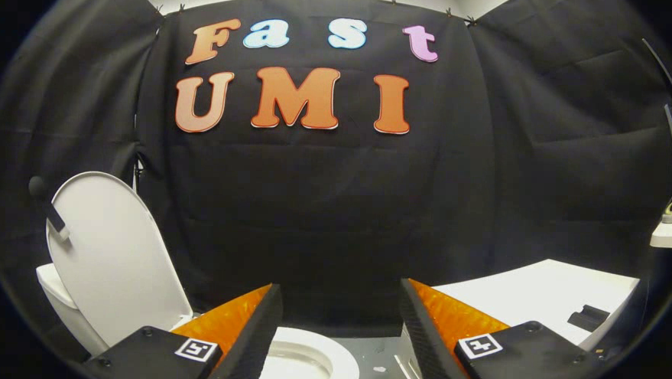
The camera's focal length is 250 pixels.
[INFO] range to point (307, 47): 1060 mm
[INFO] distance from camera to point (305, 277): 1229 mm
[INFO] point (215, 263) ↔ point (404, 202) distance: 1119 mm
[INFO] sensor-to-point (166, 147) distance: 1140 mm
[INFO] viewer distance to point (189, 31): 1003 mm
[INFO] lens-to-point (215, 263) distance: 1249 mm
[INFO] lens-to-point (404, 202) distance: 1169 mm
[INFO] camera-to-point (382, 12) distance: 1046 mm
